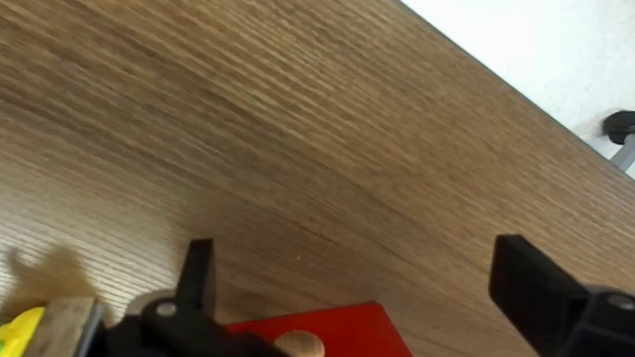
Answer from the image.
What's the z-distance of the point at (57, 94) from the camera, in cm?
20.1 cm
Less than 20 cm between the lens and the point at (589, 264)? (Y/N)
N
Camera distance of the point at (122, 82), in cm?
20.5 cm
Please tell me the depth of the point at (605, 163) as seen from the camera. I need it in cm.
28.7 cm
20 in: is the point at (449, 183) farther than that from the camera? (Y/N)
N
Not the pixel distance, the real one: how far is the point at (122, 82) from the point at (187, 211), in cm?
6.8 cm
